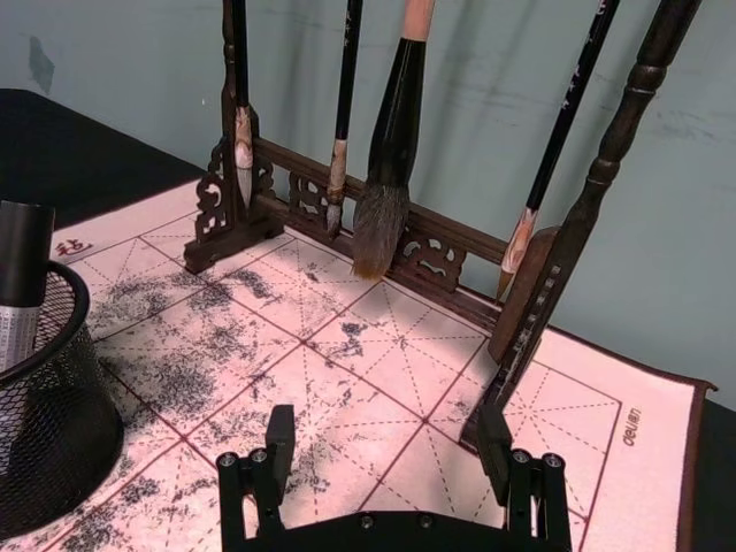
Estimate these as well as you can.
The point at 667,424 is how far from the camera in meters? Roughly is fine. 0.29 m.
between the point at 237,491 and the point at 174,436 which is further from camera The point at 174,436.
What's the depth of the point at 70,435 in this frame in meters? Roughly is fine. 0.19 m.
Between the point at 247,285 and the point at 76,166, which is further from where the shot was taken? The point at 76,166.
